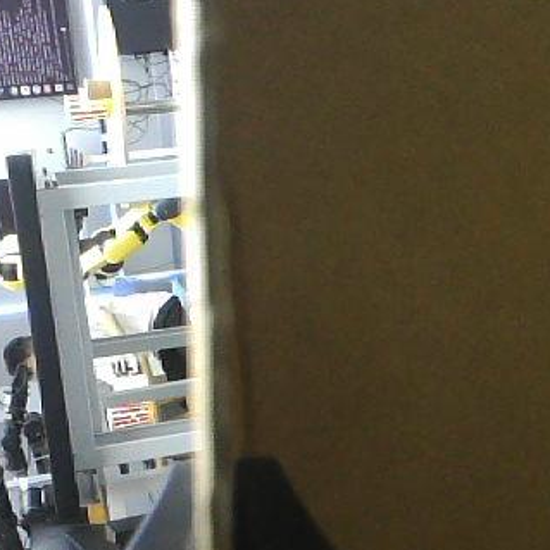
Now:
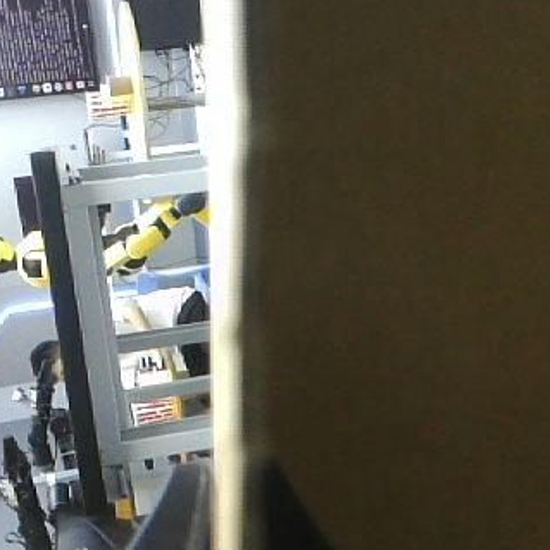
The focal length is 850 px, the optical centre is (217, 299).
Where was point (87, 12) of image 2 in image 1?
[65, 15]
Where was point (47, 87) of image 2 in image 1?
[25, 89]
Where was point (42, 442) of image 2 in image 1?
[15, 446]
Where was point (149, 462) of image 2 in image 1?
[124, 467]
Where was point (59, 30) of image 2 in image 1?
[38, 32]
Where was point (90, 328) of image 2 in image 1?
[65, 332]
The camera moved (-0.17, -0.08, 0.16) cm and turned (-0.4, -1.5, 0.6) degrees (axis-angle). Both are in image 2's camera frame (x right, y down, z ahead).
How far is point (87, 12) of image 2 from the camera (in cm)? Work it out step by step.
In image 1: (65, 15)
Lens distortion: small
With the camera's turn undone = (65, 15) rotated by (0.4, 1.5, -0.6) degrees = (85, 11)
Shift in x = 85 - 87 = -2 px, too small to triangulate
Depth: about 415.0 cm
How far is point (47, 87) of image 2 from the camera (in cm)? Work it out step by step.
In image 1: (25, 89)
Lens distortion: small
With the camera's turn undone = (25, 89) rotated by (0.4, 1.5, -0.6) degrees = (46, 86)
Shift in x = 46 - 47 = -1 px, too small to triangulate
Depth: about 423.3 cm
